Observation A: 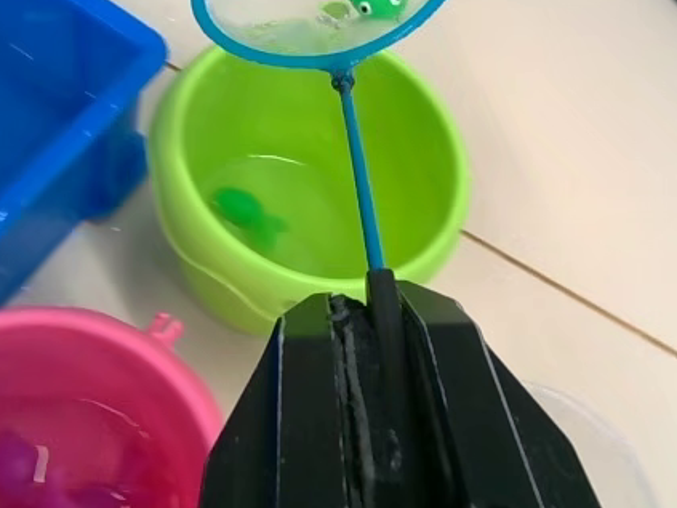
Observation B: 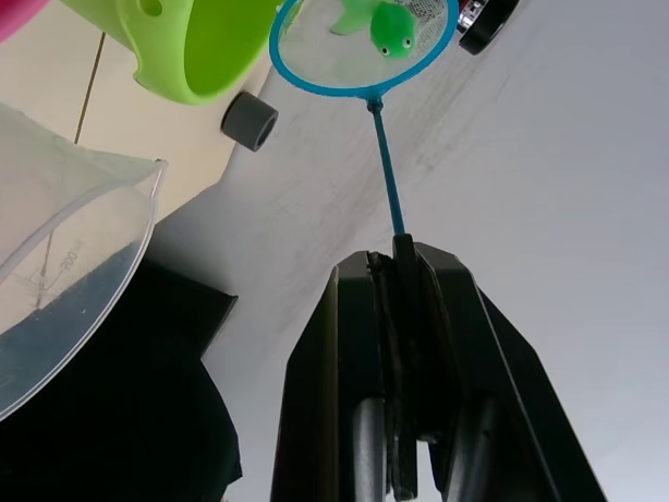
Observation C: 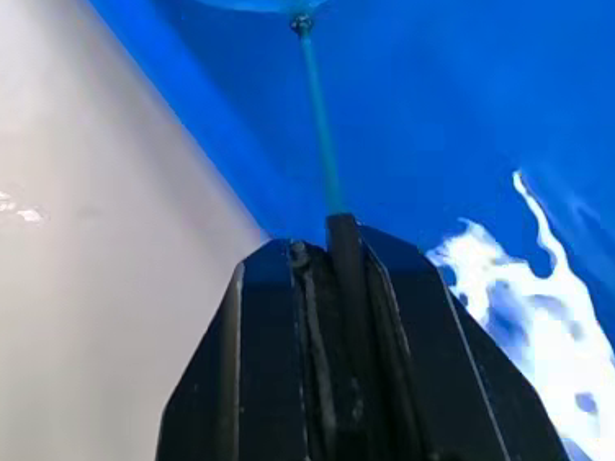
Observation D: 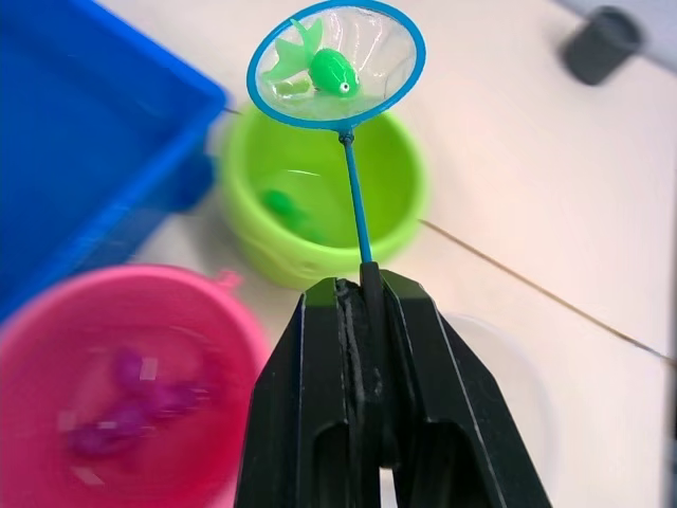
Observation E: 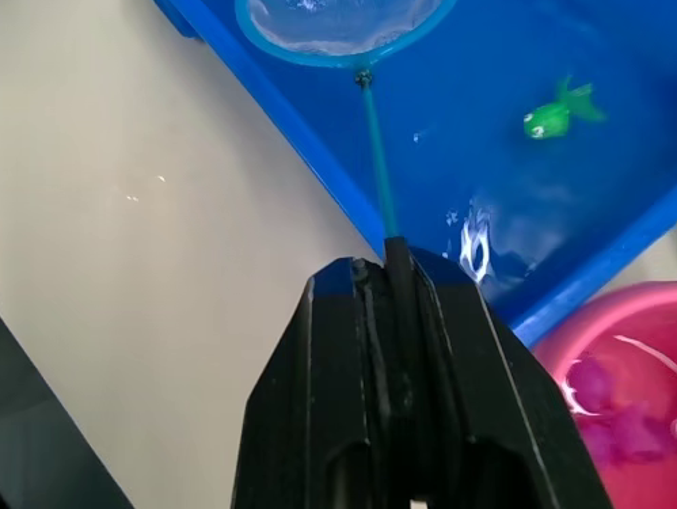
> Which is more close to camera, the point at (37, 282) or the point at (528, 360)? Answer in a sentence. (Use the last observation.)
When the point at (37, 282) and the point at (528, 360) are compared by distance to the camera, the closer is the point at (528, 360).
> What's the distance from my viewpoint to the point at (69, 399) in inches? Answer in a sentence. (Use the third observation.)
The estimated depth of the point at (69, 399) from the camera is 6.8 inches.
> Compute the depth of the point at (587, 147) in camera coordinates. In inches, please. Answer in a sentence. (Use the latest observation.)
Measured from the camera, the point at (587, 147) is 9.3 inches away.
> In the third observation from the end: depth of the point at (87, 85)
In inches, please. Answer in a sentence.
The camera sees the point at (87, 85) at a depth of 7.2 inches.
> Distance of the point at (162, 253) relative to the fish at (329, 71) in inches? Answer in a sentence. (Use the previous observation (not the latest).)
The actual distance between the fish at (329, 71) and the point at (162, 253) is close to 5.8 inches.
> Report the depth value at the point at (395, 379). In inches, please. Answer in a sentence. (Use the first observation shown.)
The depth of the point at (395, 379) is 2.8 inches.
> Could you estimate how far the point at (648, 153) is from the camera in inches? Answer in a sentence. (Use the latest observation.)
The photo places the point at (648, 153) at a depth of 9.1 inches.
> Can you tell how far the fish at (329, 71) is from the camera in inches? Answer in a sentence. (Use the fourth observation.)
From where the picture was taken, the fish at (329, 71) is about 7.0 inches away.
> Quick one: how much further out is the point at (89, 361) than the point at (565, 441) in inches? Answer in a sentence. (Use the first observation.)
Along the optical axis, the point at (89, 361) lies beyond the point at (565, 441) by 5.0 inches.
